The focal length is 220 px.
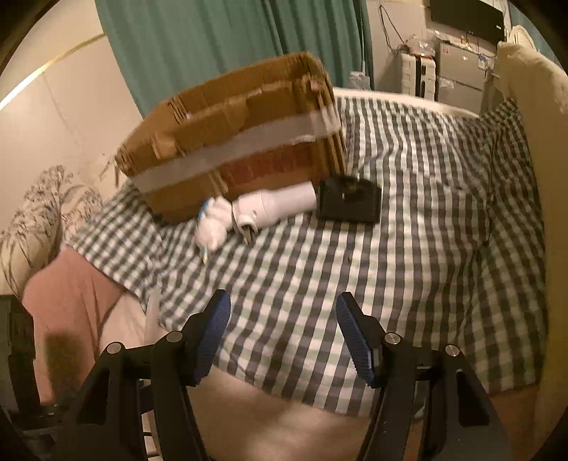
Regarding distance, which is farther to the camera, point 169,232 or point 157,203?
point 169,232

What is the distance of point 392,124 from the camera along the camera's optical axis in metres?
0.33

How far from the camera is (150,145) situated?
0.19 meters

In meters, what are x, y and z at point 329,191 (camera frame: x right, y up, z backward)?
(0.051, 0.051, -0.234)

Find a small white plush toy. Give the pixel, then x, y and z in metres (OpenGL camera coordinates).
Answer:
[213, 225], at (-0.080, 0.014, -0.242)

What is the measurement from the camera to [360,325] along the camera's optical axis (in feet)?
0.28

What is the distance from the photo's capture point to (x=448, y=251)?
7.21 inches

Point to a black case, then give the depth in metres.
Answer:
(348, 206), 0.228 metres

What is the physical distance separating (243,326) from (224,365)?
4.4 cm

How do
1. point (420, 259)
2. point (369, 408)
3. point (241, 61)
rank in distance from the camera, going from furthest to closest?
point (241, 61) → point (420, 259) → point (369, 408)

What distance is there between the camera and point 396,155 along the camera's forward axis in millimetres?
282

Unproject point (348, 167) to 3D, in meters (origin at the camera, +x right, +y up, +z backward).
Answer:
(0.091, 0.100, -0.289)

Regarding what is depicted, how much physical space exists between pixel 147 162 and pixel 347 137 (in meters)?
0.30

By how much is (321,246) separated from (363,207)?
62mm

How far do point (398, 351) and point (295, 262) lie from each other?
170mm

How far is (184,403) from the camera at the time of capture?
44 mm

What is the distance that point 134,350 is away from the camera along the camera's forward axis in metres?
0.07

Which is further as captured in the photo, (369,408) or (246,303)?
(246,303)

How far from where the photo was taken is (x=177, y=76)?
33.46 inches

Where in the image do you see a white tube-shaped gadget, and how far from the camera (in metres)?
(275, 207), 0.248 metres
